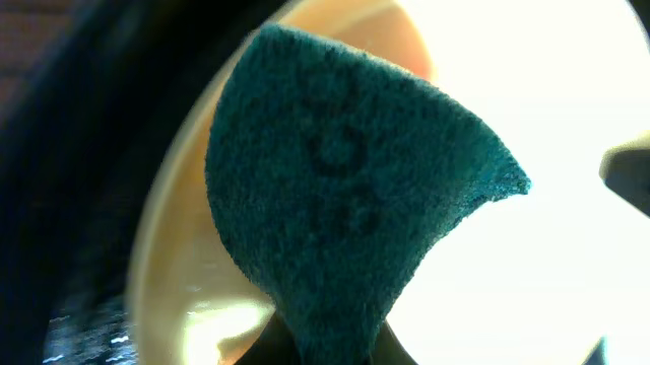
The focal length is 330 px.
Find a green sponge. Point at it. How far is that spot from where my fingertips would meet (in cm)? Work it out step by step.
Where the fingertips would meet: pixel (324, 299), depth ≈ 9.5 cm
Green sponge: pixel (355, 162), depth ≈ 6.3 cm
Ahead = object depth - fingertip depth = 6.3 - 9.5 = -3.2 cm
Right of the fingertips ≈ 0.6 cm
Down from the fingertips ≈ -3.8 cm
Distance = sqrt(ahead^2 + right^2 + down^2) = sqrt((-3.2)^2 + 0.6^2 + (-3.8)^2) = 5.0 cm
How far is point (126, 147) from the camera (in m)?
0.078
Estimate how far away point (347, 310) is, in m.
0.066
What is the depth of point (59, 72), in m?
0.069
